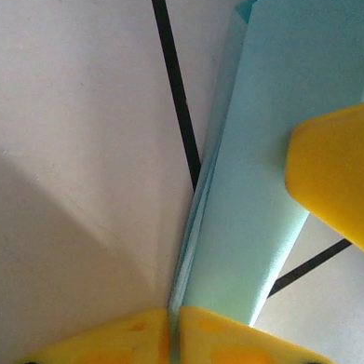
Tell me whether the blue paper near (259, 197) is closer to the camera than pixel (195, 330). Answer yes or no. No.
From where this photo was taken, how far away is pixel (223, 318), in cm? 8.2 cm.
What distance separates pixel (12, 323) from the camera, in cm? 7.3 cm.
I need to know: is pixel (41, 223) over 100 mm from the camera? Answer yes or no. No.
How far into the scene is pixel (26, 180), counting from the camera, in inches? 2.9 in.
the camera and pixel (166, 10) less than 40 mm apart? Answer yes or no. No.
